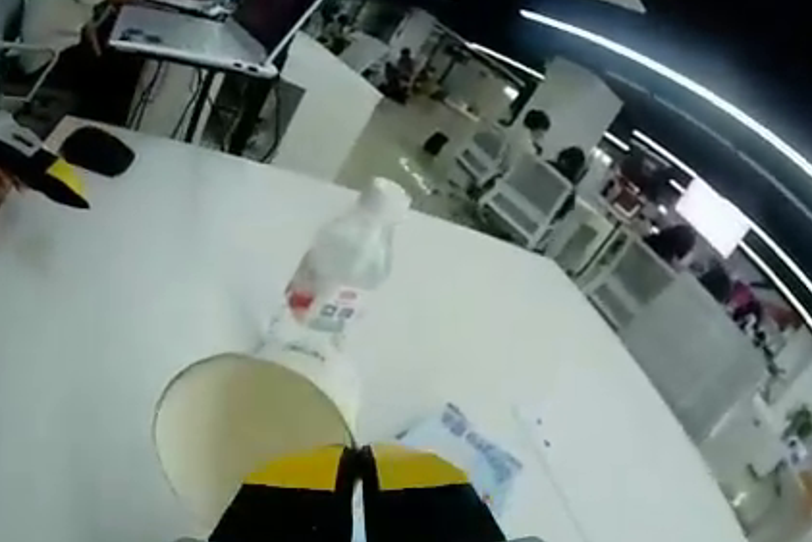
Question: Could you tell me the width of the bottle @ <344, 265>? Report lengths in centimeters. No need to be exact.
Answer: Just about 5 cm.

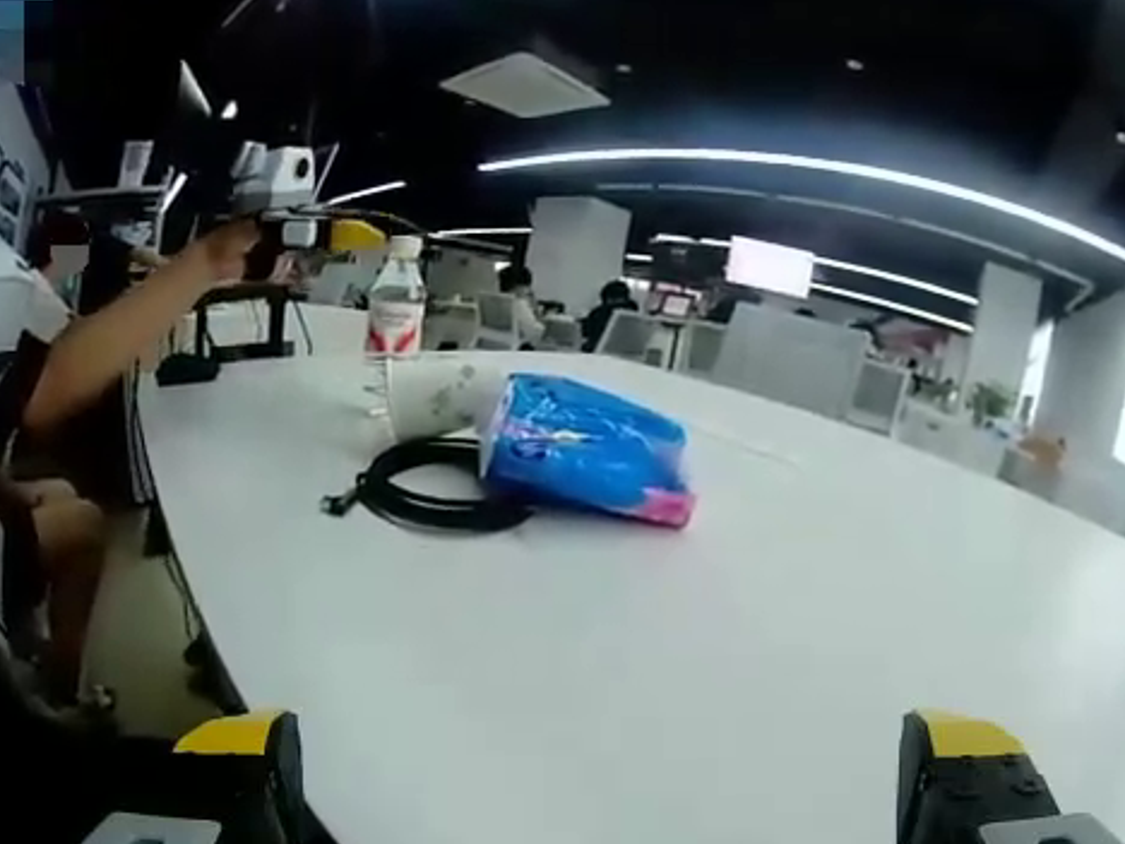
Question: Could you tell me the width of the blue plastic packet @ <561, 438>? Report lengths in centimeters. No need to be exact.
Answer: Just about 12 cm.

